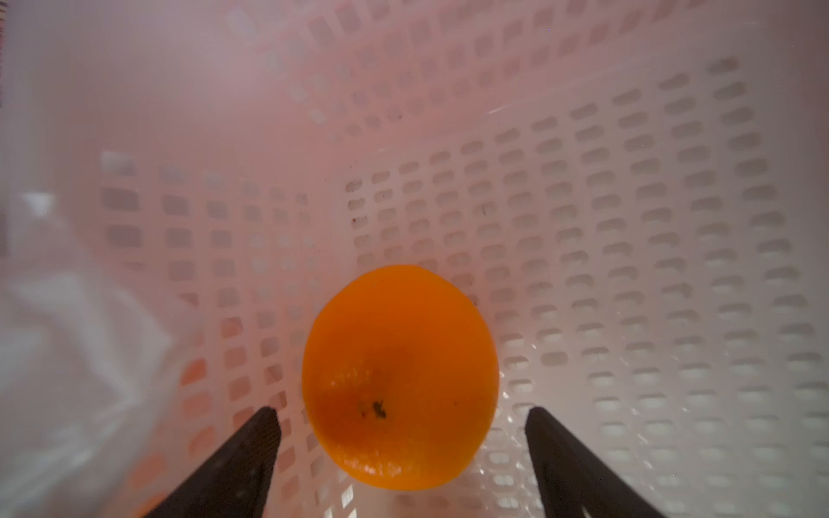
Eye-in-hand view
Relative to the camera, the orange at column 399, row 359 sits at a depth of 9 centimetres.
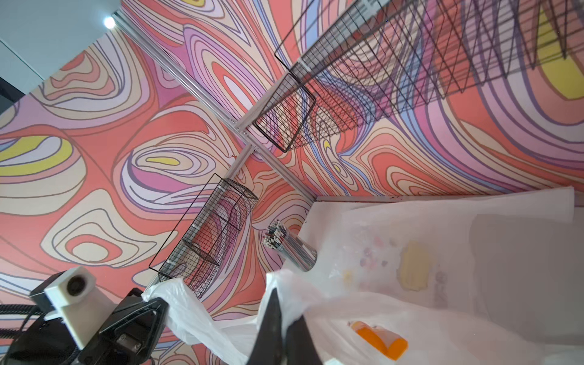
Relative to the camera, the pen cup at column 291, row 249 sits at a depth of 67 centimetres.
